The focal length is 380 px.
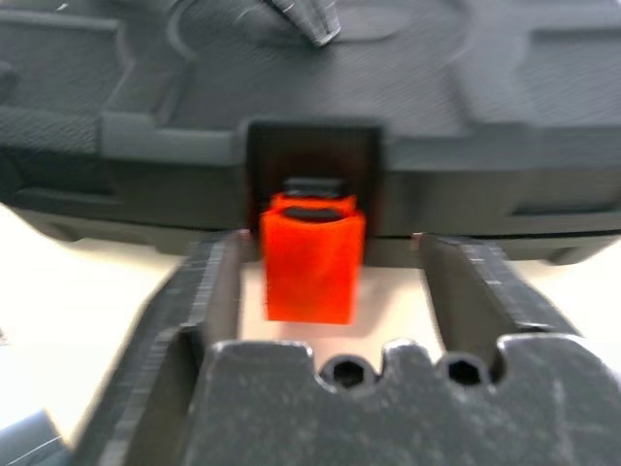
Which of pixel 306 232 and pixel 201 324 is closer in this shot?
pixel 201 324

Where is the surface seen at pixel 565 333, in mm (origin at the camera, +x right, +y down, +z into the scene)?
(44, 17, 65)

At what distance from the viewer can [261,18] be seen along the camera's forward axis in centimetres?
12.7

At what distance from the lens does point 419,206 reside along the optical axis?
102 mm

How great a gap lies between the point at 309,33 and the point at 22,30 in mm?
94

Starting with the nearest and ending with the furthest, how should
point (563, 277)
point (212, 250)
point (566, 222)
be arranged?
point (212, 250), point (566, 222), point (563, 277)

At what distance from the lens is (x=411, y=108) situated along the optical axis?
9.9 centimetres

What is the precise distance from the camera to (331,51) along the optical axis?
0.378ft

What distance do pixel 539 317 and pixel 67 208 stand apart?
12.5 centimetres

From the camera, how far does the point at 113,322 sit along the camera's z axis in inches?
5.60

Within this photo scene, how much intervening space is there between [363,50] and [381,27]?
0.015 meters

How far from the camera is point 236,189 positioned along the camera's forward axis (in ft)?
0.331

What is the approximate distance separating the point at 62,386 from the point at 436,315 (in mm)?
124

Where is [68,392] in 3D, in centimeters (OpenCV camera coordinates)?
(-8.0, 5.4, 12.8)

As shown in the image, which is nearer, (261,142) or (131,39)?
(261,142)

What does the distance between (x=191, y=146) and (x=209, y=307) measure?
1.78 inches

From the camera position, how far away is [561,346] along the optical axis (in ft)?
0.200

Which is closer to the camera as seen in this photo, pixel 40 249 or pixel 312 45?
pixel 312 45

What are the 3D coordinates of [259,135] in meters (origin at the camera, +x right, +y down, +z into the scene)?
(-0.012, -0.024, 0.098)

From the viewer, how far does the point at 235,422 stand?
0.051 m

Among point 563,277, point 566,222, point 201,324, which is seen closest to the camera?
point 201,324

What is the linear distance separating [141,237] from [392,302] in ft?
0.299

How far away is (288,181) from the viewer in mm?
108
